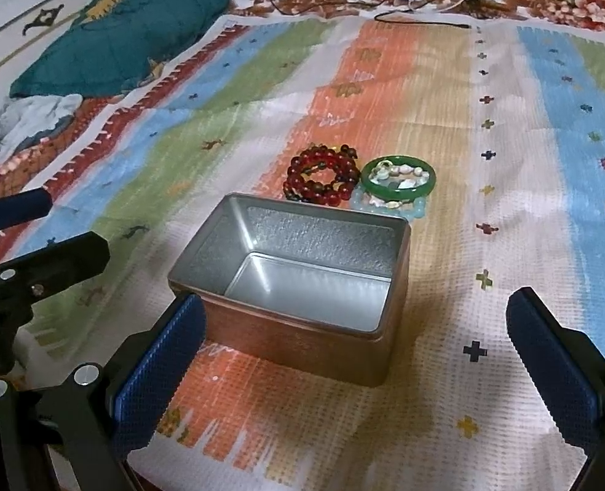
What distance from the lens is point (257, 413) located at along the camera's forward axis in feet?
0.750

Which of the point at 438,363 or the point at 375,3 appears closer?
the point at 438,363

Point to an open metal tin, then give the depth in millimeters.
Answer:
[296,283], 302 millimeters

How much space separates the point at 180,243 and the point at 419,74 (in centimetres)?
40.8

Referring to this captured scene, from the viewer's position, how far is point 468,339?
0.233 meters

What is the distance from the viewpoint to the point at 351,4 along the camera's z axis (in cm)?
76.7

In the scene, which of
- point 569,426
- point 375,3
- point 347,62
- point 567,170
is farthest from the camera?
point 375,3

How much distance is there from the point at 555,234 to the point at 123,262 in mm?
398

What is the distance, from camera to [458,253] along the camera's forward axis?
0.285 m

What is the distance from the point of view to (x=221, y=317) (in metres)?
0.233

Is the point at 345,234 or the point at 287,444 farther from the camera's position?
the point at 345,234

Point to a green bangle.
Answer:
[399, 175]

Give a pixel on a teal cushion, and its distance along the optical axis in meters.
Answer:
(130, 37), 0.671 meters

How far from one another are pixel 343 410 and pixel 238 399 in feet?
0.230

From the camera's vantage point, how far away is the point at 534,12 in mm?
608

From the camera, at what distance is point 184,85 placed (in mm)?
626

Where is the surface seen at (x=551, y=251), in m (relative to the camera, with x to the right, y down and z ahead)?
(0.203, 0.011, 0.263)

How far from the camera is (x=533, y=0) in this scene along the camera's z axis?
62.4cm

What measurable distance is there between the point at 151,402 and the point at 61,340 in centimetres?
28.2

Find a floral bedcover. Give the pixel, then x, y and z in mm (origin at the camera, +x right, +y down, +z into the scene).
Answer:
(579, 0), at (659, -583, 584)

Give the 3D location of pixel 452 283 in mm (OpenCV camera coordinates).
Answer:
(111, 31, 268)

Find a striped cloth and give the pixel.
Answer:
[579,185]
